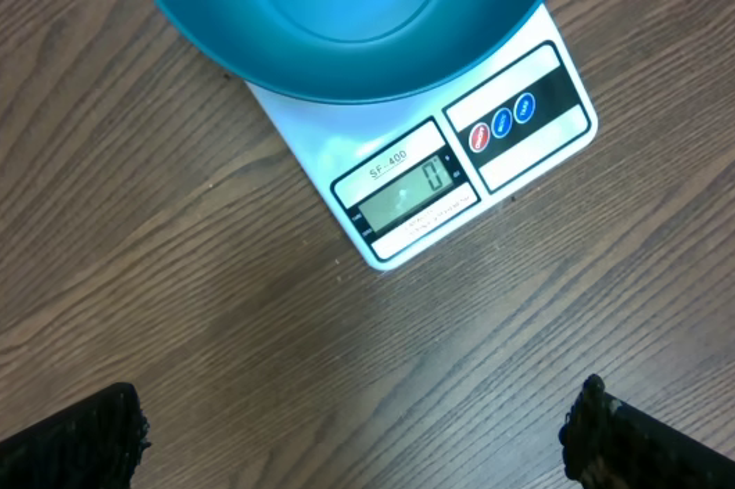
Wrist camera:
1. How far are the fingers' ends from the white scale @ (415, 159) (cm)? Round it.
18 cm.
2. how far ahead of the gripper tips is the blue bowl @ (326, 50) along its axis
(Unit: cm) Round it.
18 cm.
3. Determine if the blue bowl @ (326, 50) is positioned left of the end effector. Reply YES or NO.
YES.
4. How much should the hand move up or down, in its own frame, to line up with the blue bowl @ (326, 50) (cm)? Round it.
6 cm up.
